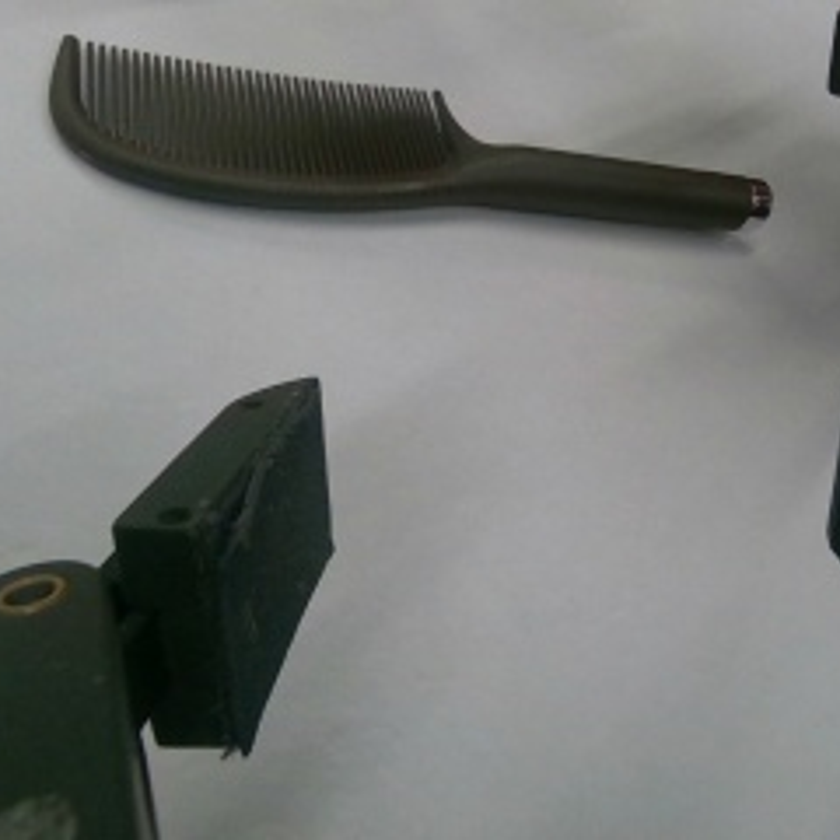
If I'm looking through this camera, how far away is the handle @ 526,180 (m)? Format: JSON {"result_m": 0.228}
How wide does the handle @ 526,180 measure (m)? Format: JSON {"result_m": 0.017}
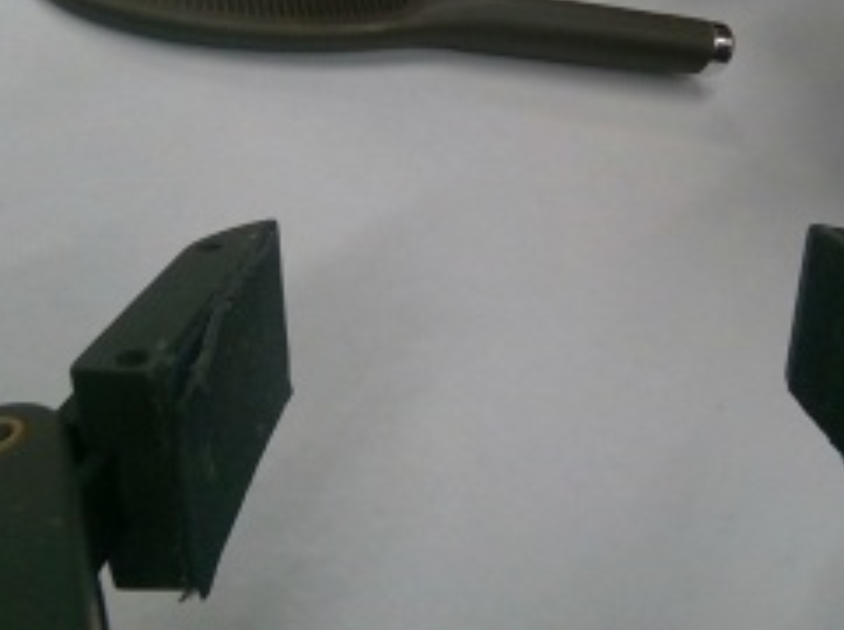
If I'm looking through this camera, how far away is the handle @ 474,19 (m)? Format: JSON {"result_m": 0.227}
